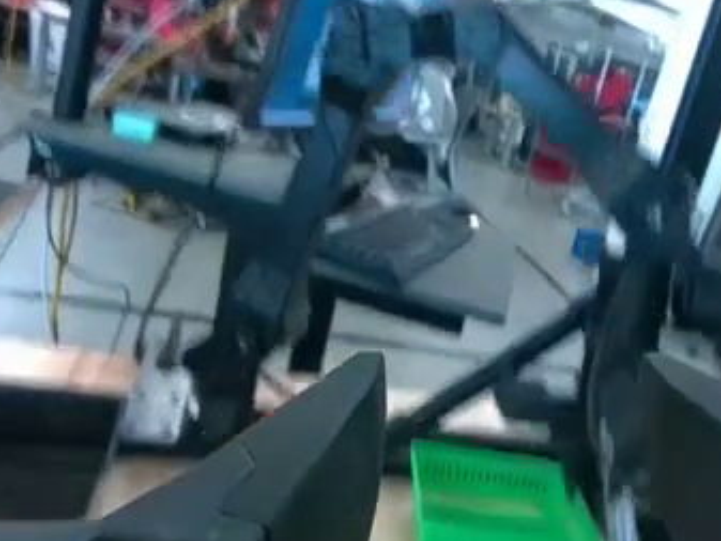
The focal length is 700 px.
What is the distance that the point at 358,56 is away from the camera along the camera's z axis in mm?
517

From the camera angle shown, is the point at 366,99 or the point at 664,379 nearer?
the point at 664,379

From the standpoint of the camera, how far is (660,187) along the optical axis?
1.617 feet

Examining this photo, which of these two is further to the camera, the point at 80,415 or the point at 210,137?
the point at 210,137

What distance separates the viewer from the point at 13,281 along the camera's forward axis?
289.9cm

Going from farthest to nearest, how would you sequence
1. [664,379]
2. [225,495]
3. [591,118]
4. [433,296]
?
[433,296] > [591,118] > [664,379] > [225,495]

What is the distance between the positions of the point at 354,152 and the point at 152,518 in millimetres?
515

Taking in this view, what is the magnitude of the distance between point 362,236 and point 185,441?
0.536 metres

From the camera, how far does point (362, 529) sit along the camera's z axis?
0.295ft

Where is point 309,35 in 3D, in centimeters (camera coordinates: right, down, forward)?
(-6.4, -30.5, 90.9)

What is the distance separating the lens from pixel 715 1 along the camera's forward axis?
0.517 m

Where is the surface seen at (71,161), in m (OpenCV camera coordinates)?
(-0.415, -0.159, 1.065)

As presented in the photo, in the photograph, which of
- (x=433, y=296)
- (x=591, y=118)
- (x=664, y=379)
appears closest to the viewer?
(x=664, y=379)

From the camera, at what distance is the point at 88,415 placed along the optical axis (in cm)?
62.5

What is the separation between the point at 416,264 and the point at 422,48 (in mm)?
570

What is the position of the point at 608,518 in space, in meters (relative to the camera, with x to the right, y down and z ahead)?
(0.232, 0.232, 0.623)

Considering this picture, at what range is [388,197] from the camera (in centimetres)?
139.0

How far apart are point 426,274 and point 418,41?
1.953ft

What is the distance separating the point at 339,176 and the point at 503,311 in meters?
0.518

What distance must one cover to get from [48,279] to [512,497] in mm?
2707

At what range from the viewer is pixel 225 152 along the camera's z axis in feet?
3.761

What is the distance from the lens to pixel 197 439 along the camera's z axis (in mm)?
633

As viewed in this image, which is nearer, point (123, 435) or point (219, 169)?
point (123, 435)
